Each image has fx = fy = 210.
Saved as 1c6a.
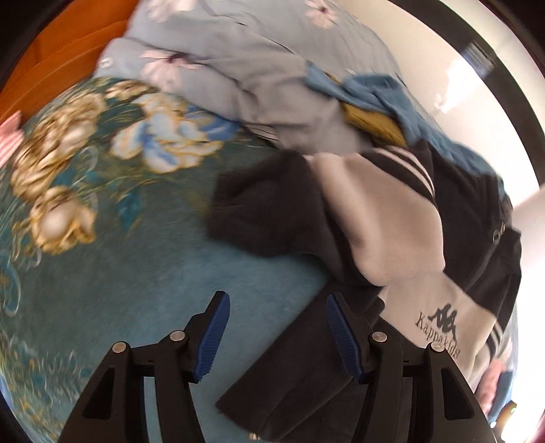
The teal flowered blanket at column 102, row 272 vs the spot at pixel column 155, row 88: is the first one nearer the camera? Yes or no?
yes
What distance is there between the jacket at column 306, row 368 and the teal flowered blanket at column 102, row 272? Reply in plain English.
From the jacket at column 306, row 368 to the teal flowered blanket at column 102, row 272 it is 230 mm.
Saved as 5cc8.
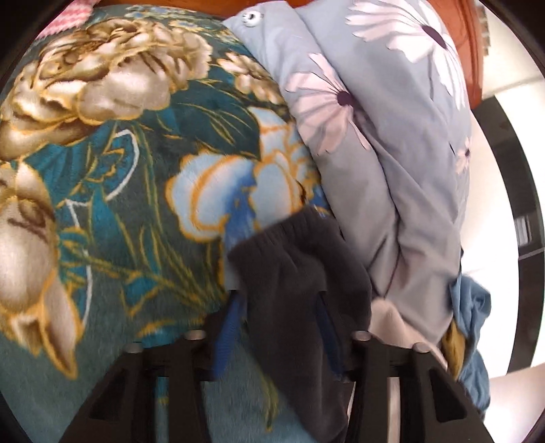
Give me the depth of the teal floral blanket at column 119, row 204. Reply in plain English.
Measured from the camera, the teal floral blanket at column 119, row 204 is 95 mm away.
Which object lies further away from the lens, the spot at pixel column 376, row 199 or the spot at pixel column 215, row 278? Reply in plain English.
When the spot at pixel column 376, row 199 and the spot at pixel column 215, row 278 are compared by camera distance, the farther is the spot at pixel column 376, row 199.
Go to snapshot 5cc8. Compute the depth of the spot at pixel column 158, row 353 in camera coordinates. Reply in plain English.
The image puts the spot at pixel column 158, row 353 at a depth of 69 mm.
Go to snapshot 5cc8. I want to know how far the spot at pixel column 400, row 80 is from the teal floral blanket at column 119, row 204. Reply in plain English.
A straight line from the spot at pixel column 400, row 80 to the teal floral blanket at column 119, row 204 would be 255 mm long.
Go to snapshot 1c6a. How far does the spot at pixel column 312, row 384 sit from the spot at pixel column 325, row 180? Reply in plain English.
The distance separating the spot at pixel column 325, row 180 and the spot at pixel column 312, row 384 is roughly 214 mm.
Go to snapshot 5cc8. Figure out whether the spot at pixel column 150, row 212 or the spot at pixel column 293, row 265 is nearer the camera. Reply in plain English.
Comparing the spot at pixel column 293, row 265 and the spot at pixel column 150, row 212, the smaller distance from the camera belongs to the spot at pixel column 150, row 212.
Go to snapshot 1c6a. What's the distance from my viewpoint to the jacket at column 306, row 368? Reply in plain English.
The z-distance from the camera to the jacket at column 306, row 368 is 175 mm.
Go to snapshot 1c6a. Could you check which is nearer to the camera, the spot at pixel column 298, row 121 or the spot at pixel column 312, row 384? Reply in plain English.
Of the spot at pixel column 298, row 121 and the spot at pixel column 312, row 384, the lower depth value goes to the spot at pixel column 312, row 384.
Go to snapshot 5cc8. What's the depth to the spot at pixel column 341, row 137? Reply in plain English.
The distance between the camera and the spot at pixel column 341, row 137 comes out to 176 mm.
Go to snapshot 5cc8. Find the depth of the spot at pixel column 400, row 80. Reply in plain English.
The spot at pixel column 400, row 80 sits 134 mm from the camera.
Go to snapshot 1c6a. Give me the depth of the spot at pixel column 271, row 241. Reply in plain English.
The camera is separated from the spot at pixel column 271, row 241 by 218 mm.
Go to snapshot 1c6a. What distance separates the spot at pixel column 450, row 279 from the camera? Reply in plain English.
The spot at pixel column 450, row 279 appears at a camera distance of 244 mm.
